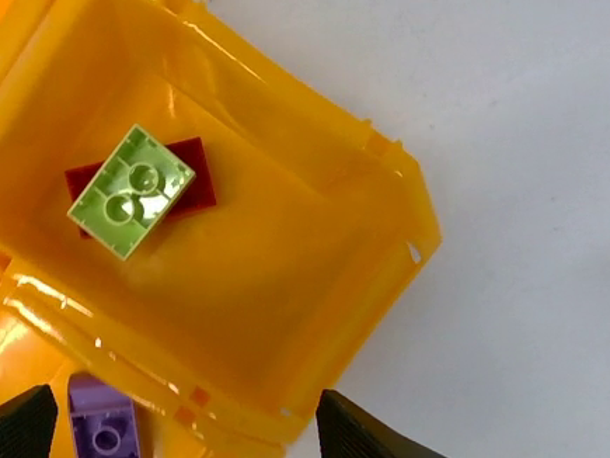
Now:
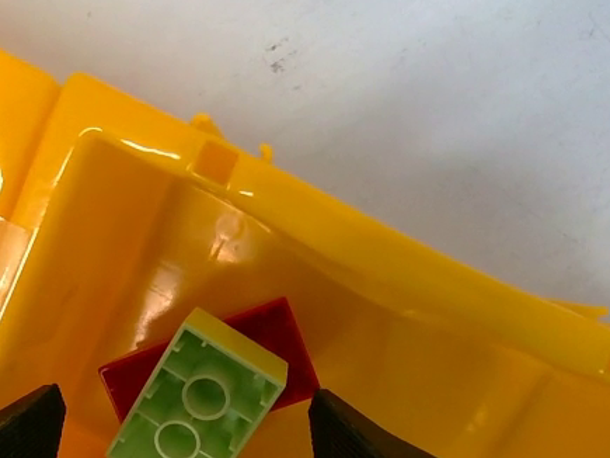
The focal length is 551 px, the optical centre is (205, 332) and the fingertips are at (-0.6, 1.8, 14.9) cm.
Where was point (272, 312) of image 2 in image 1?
[190, 144]
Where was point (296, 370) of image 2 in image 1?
[201, 184]
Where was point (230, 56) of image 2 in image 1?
out of view
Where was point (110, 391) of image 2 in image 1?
[69, 187]
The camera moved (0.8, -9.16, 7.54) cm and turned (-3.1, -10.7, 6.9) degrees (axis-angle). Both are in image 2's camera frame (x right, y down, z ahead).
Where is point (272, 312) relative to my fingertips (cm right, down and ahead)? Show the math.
Match in image 1: (190, 144)
Lens distortion: small
With the camera's turn undone = (190, 144) rotated by (3.1, 10.7, -6.9) degrees = (269, 105)
Parallax in y = 105 - 312 = -207 px
Pixels from centre = 105 - 332 = -227 px
Depth = (focal length · move down - pixels from centre · move ahead) / parallax = (551 · (-9.16) - (-227) · 7.54) / (-207) = (-5047.16 - (-1711.58)) / (-207) = -3335.58 / (-207) = 16.1 cm
Right of the camera = (x - centre x) · depth / focal length = (272 - 205) · 16.1 / 551 = 2.0 cm
Down from the camera = (y - centre y) · depth / focal length = (312 - 332) · 16.1 / 551 = -0.6 cm
From the fingertips = (right, down, depth) - fingertips = (2.0, -0.6, 16.1) - (-0.6, 1.8, 14.9) = (2.6, -2.4, 1.2) cm
Would closing now pinch that exact spot? no
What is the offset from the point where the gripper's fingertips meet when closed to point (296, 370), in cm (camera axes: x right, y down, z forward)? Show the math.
Match in image 1: (201, 184)
Lens distortion: small
With the camera's turn undone = (201, 184) rotated by (3.1, 10.7, -6.9) degrees = (285, 145)
Parallax in y = 145 - 370 = -225 px
Pixels from centre = 145 - 332 = -187 px
Depth = (focal length · move down - pixels from centre · move ahead) / parallax = (551 · (-9.16) - (-187) · 7.54) / (-225) = (-5047.16 - (-1409.98)) / (-225) = -3637.18 / (-225) = 16.2 cm
Right of the camera = (x - centre x) · depth / focal length = (296 - 205) · 16.2 / 551 = 2.7 cm
Down from the camera = (y - centre y) · depth / focal length = (370 - 332) · 16.2 / 551 = 1.1 cm
From the fingertips = (right, down, depth) - fingertips = (2.7, 1.1, 16.2) - (-0.6, 1.8, 14.9) = (3.3, -0.7, 1.3) cm
Would closing now pinch that exact spot? maybe
